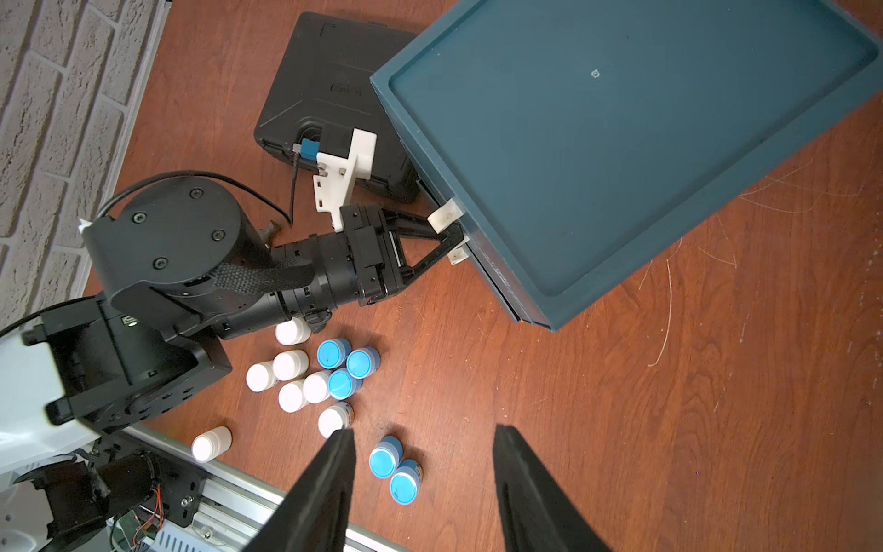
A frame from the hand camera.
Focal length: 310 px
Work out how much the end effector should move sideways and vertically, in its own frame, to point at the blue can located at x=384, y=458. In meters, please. To line the gripper up with the blue can located at x=384, y=458 in its own frame, it should move 0.054 meters to the left and 0.256 meters down.
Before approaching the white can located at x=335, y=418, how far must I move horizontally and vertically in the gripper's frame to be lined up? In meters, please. Aligning the claw with the white can located at x=335, y=418 in gripper coordinates takes 0.117 meters to the left and 0.231 meters down.
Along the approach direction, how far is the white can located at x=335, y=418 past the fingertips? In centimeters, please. 20.1 centimeters ahead.
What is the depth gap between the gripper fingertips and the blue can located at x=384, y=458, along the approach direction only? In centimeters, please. Close to 17.1 centimeters.
